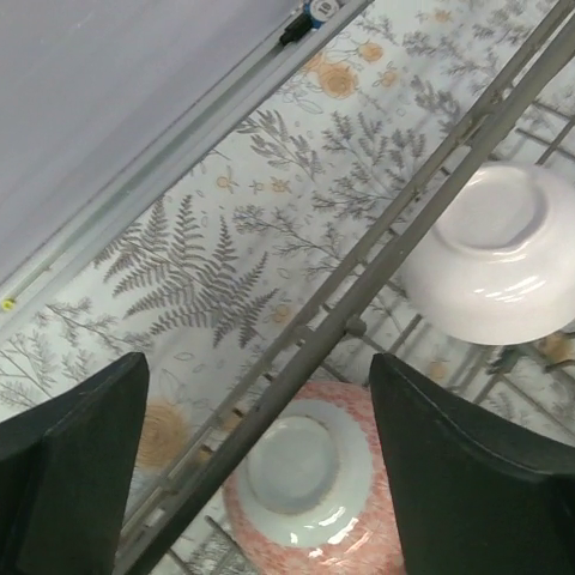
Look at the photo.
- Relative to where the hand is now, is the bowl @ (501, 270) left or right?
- right
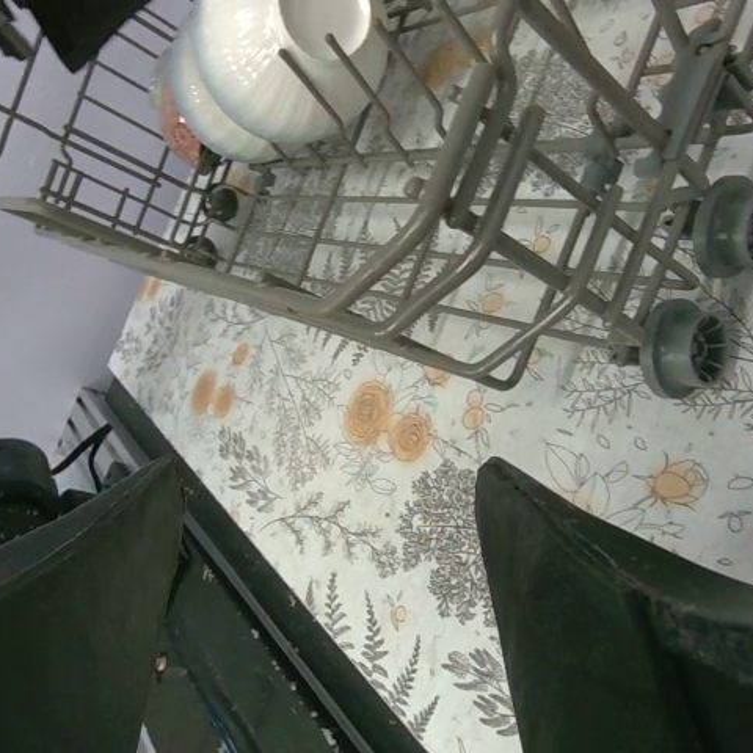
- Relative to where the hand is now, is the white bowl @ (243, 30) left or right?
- left
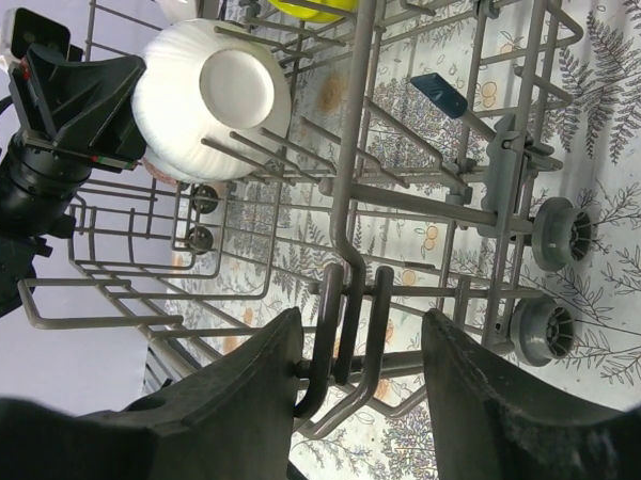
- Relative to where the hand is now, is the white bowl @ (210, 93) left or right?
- left
